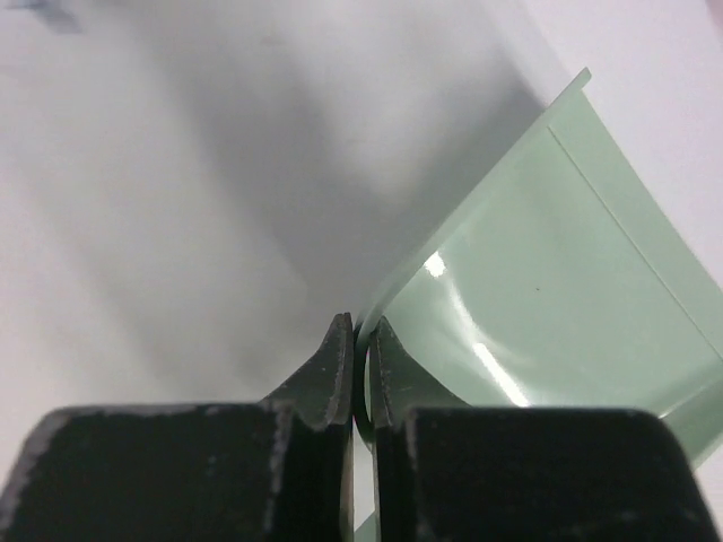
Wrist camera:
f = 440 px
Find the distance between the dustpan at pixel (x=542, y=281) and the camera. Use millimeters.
The dustpan at pixel (x=542, y=281) sits about 179 mm away.
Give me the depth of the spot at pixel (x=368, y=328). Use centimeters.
The depth is 12.8 cm.
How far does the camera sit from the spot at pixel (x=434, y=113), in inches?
Depth: 6.8 in.
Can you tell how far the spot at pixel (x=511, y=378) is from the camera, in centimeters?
Close to 18.7 cm.
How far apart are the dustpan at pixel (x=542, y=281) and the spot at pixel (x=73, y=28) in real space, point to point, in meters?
The distance is about 0.213 m.
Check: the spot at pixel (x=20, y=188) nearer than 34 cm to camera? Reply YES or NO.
YES.
